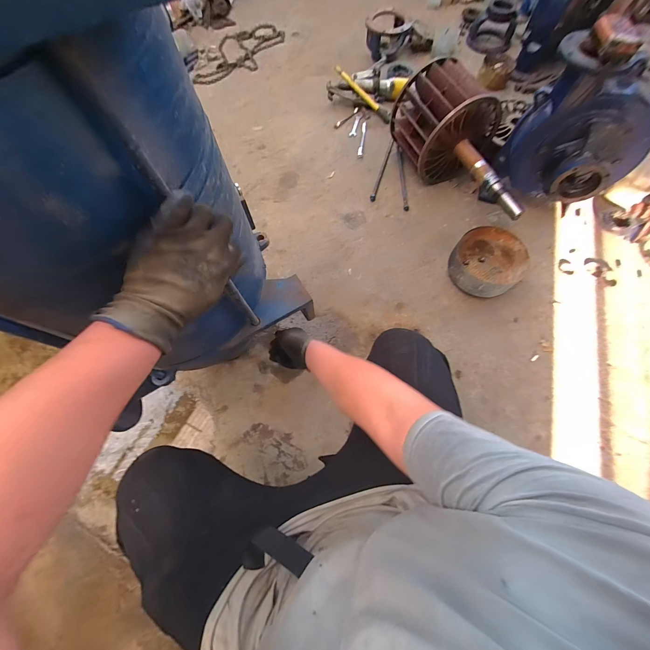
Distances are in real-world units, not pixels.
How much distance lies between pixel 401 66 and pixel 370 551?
2.02 meters

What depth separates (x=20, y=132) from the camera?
7.58 inches

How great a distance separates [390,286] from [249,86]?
1.46 m

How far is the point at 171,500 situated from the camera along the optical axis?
1.532 ft

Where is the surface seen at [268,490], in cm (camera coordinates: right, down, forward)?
(-10.9, 32.1, 53.1)

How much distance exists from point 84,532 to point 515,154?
1.94m

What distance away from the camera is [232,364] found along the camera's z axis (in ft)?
3.18

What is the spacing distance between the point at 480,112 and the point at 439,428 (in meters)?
1.19

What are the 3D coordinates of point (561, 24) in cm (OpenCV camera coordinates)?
(112.1, -142.4, 130.0)

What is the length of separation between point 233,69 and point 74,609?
7.955ft

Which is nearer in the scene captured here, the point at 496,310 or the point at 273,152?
the point at 496,310

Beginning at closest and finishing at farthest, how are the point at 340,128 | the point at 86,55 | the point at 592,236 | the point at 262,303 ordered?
the point at 86,55, the point at 262,303, the point at 592,236, the point at 340,128

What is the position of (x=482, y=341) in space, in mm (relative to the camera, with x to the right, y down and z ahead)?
(588, 60, 1021)

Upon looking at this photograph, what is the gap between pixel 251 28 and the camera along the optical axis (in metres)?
1.75

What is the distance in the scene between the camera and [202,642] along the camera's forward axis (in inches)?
15.88

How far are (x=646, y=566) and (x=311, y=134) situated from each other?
168.0 cm

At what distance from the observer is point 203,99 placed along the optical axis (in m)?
1.47

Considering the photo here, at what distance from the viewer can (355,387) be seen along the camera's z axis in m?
0.46

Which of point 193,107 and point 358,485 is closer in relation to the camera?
point 193,107

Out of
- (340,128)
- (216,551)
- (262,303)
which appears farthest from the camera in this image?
(340,128)

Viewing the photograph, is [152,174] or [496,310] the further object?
[496,310]

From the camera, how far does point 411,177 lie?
4.017 feet

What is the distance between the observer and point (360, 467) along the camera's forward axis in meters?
0.54
